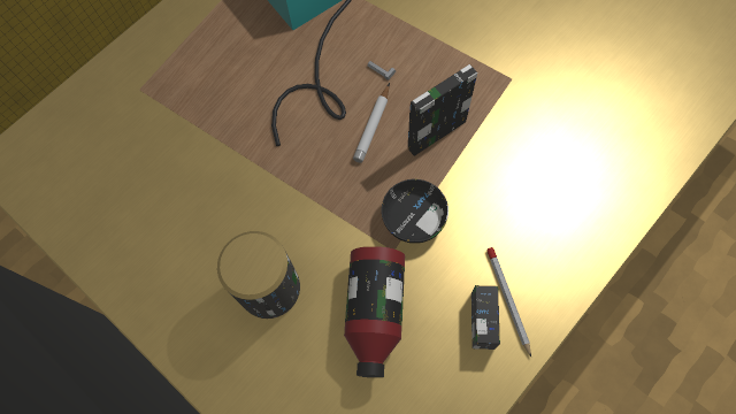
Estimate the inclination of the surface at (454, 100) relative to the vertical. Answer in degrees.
Roughly 0°
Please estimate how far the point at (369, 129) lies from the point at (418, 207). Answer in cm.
Roughly 12 centimetres
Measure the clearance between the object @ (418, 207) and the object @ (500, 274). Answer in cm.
Roughly 6 centimetres
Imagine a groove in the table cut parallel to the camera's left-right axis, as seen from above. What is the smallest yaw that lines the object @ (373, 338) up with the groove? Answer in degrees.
Roughly 86°
